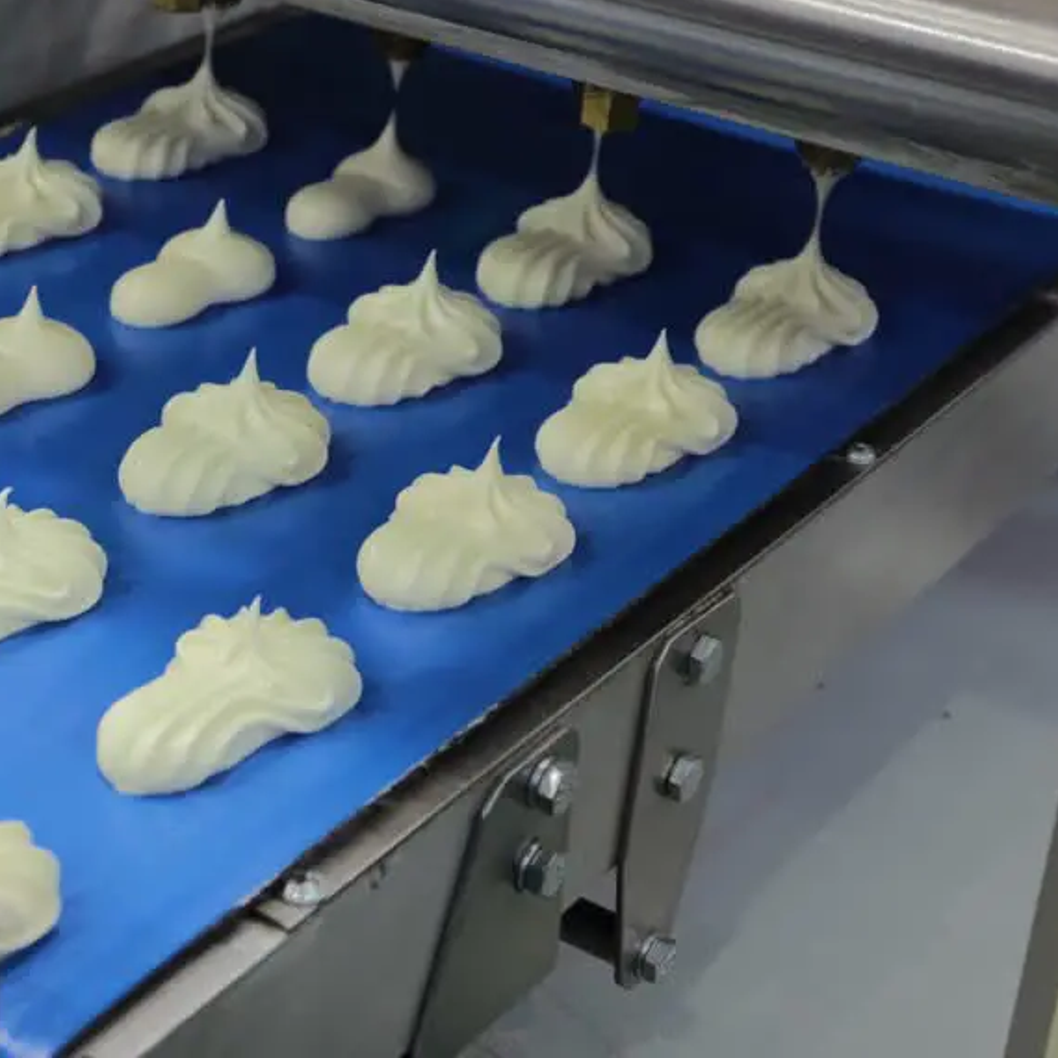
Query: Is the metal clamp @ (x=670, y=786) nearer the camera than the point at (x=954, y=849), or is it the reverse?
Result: the metal clamp @ (x=670, y=786)
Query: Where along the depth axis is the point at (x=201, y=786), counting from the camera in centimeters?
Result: 110.5 cm
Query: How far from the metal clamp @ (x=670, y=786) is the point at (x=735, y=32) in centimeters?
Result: 24.9 cm
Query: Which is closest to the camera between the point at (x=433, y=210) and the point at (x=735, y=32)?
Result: the point at (x=735, y=32)
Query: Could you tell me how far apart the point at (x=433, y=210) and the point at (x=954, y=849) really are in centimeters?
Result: 36.4 cm
